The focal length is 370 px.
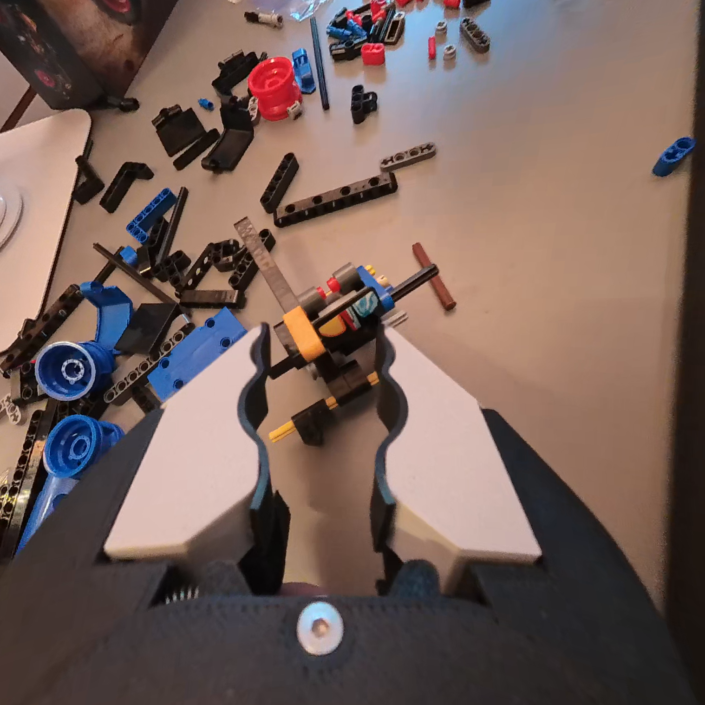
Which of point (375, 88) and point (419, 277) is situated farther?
point (375, 88)

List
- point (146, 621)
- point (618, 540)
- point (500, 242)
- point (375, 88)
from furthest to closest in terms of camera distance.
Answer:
point (375, 88) → point (500, 242) → point (618, 540) → point (146, 621)

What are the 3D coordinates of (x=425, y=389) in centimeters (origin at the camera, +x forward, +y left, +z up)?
(10.1, -1.9, -1.0)

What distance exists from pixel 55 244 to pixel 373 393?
0.253m

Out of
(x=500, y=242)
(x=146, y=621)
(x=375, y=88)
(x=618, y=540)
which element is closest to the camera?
(x=146, y=621)

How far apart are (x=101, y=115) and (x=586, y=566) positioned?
1.371 feet

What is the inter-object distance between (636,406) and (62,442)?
0.844 feet

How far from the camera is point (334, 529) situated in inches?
6.01

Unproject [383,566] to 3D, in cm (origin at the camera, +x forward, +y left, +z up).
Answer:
(14.4, -1.1, -8.4)

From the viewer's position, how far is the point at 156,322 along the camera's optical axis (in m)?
0.201

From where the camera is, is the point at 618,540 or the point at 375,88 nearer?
the point at 618,540

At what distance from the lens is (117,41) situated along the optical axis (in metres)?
0.295

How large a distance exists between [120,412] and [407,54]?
0.924ft

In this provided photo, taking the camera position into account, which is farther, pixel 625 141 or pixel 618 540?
pixel 625 141

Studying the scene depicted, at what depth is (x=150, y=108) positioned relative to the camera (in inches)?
11.57

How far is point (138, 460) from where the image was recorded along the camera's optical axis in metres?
0.074

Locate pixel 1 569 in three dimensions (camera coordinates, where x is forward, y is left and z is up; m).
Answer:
(0.165, 0.172, -0.107)

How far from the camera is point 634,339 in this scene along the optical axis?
16.0cm

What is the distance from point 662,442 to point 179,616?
0.166 m

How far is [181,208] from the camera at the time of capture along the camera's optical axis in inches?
9.49

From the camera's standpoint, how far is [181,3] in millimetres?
343

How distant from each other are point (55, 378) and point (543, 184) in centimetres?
26.8

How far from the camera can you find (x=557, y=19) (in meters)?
0.236
